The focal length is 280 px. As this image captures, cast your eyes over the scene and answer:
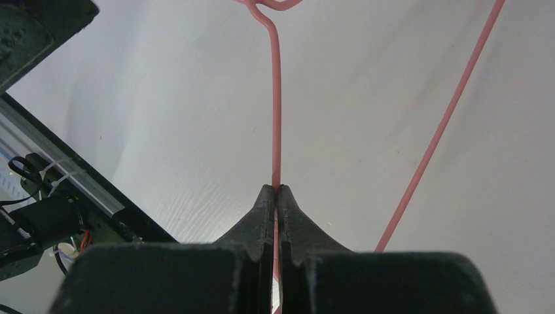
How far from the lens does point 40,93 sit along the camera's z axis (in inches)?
14.66

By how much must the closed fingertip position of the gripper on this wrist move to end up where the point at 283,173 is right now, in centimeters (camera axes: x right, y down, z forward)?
(0.5, 0.0, 13.5)

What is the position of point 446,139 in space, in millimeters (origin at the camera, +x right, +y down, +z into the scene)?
(135, -14, 227)

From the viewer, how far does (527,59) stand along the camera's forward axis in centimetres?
19.6

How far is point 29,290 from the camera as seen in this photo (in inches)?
20.99

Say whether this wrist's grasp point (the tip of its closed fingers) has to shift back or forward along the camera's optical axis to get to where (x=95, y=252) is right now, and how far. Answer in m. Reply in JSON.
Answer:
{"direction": "back", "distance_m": 0.116}

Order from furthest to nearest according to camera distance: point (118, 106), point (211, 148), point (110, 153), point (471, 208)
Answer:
point (110, 153) > point (118, 106) > point (211, 148) > point (471, 208)

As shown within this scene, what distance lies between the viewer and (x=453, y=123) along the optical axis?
222 mm

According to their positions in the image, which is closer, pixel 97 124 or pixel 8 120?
pixel 97 124

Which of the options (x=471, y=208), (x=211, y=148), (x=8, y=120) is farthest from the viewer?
(x=8, y=120)

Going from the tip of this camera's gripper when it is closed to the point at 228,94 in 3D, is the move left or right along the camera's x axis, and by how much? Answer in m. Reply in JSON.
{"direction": "left", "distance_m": 0.049}

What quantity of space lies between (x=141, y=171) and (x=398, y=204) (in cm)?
29.7

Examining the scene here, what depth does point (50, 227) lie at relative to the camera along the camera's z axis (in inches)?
13.91

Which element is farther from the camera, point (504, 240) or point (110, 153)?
point (110, 153)

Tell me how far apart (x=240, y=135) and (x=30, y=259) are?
0.295m

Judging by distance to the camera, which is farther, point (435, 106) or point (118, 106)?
point (118, 106)

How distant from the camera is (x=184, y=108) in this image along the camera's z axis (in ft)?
0.990

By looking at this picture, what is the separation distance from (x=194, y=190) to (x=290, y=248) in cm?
28.0

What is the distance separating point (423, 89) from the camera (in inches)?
8.74

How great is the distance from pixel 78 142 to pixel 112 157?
5.8cm

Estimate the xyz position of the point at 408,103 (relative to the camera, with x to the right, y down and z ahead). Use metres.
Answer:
(0.105, -0.044, 0.229)

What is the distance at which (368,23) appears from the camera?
22.2 cm

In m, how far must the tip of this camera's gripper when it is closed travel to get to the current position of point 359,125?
0.128

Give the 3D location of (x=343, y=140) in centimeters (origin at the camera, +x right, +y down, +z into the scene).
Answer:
(5.8, -1.5, 25.5)

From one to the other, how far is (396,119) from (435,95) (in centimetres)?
3.4

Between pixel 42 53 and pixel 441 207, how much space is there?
30.5 centimetres

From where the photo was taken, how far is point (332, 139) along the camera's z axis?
0.258m
